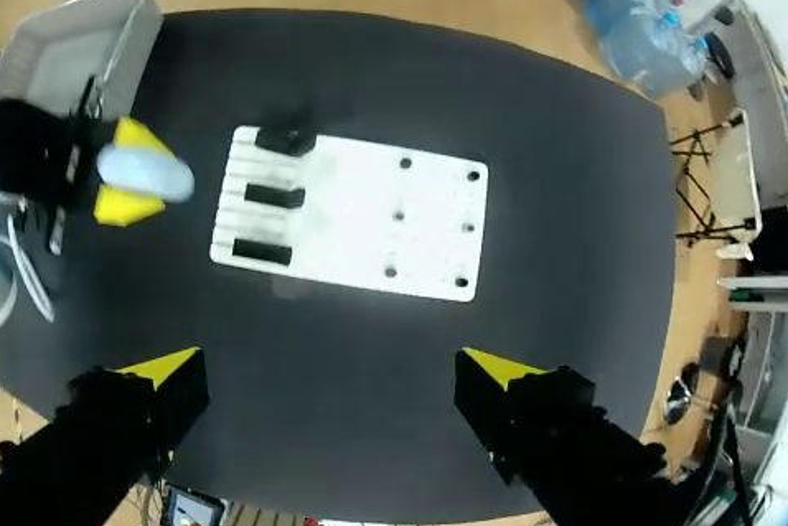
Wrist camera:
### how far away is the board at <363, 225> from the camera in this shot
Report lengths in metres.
0.371 m

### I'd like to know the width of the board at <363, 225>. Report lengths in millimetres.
159 mm

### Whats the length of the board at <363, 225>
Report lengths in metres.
0.295 m

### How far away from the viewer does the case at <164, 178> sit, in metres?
0.168 m

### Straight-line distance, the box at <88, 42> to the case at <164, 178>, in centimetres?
50.4 cm

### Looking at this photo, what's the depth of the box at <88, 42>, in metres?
0.402 m

